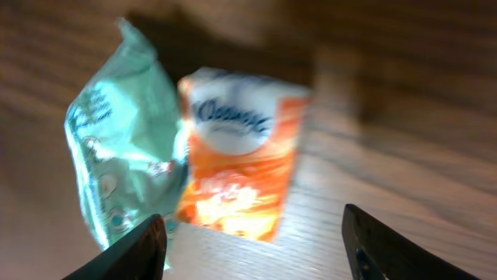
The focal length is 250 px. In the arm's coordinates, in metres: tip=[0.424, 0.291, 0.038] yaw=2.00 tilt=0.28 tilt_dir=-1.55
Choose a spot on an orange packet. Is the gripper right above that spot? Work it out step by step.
Orange packet: pixel (244, 109)
Going straight down, the gripper lands at: (257, 202)
Error right in the picture: about -0.005 m
Error up in the picture: about 0.042 m
Picture right, in the arm's axes = (cos(yaw), sin(yaw)) = (cos(2.00), sin(2.00)) = (-0.416, 0.909)
Picture up, in the arm's axes = (-sin(yaw), cos(yaw)) = (-0.909, -0.416)
Move = error right * picture right + error up * picture up = -0.005 * (-0.416, 0.909) + 0.042 * (-0.909, -0.416) = (-0.036, -0.022) m
Target = tip + move = (0.424, 0.291) + (-0.036, -0.022) = (0.388, 0.269) m
Distance to move = sqrt((-0.036)^2 + (-0.022)^2) = 0.042 m
Lined up (within 0.02 m)? 0.042 >= 0.02, so no
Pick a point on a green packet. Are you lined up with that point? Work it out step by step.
Green packet: pixel (125, 132)
Going straight down, the gripper lands at: (257, 202)
Error right in the picture: about -0.055 m
Error up in the picture: about 0.032 m
Picture right, in the arm's axes = (cos(yaw), sin(yaw)) = (cos(2.00), sin(2.00)) = (-0.416, 0.909)
Picture up, in the arm's axes = (-sin(yaw), cos(yaw)) = (-0.909, -0.416)
Move = error right * picture right + error up * picture up = -0.055 * (-0.416, 0.909) + 0.032 * (-0.909, -0.416) = (-0.006, -0.063) m
Target = tip + move = (0.424, 0.291) + (-0.006, -0.063) = (0.418, 0.228) m
Distance to move = sqrt((-0.006)^2 + (-0.063)^2) = 0.063 m
Lined up (within 0.02 m)? 0.063 >= 0.02, so no
